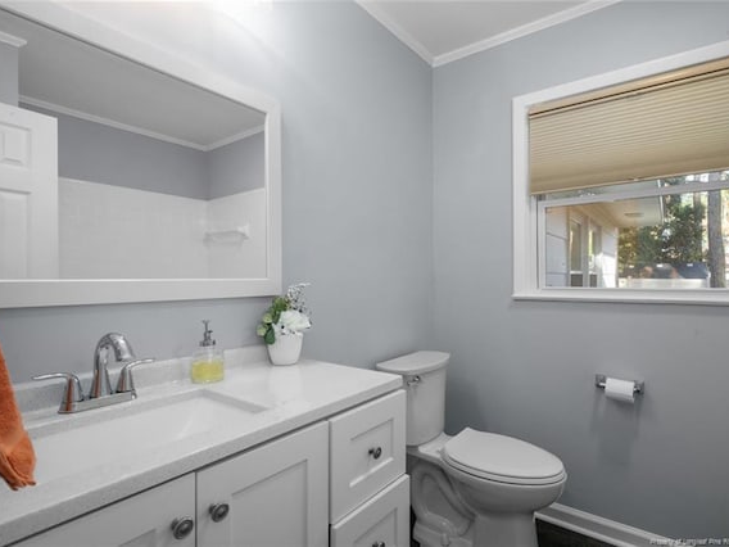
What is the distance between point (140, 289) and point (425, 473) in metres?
1.39

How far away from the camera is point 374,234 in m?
1.89

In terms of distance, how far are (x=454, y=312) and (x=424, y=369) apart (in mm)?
537

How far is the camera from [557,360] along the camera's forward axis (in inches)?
74.2

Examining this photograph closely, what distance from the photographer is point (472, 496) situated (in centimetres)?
149

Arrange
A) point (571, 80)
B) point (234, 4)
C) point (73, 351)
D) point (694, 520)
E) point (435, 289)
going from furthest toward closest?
point (435, 289) > point (571, 80) > point (694, 520) > point (234, 4) > point (73, 351)

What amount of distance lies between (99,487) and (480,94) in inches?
88.1

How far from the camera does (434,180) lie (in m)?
2.32

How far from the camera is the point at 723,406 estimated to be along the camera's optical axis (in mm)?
1518

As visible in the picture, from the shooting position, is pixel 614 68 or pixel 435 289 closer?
pixel 614 68

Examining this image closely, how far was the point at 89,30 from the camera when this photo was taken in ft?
3.26

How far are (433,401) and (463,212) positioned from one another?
3.35 ft

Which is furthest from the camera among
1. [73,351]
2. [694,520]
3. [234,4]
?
[694,520]

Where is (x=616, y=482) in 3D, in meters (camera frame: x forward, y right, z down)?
(1.73, 1.12, 0.92)

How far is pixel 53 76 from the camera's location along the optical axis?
3.17 feet

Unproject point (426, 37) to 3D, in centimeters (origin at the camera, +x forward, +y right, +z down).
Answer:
(210, 33, -125)

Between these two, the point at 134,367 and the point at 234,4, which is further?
the point at 234,4

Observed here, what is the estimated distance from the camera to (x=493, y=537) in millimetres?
1497

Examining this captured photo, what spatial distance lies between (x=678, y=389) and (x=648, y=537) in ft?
2.10

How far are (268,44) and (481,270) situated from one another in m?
1.43

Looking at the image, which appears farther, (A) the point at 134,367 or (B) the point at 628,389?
(B) the point at 628,389

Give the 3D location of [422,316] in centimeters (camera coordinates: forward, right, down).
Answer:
(222, 33, 24)

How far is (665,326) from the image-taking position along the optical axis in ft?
5.35
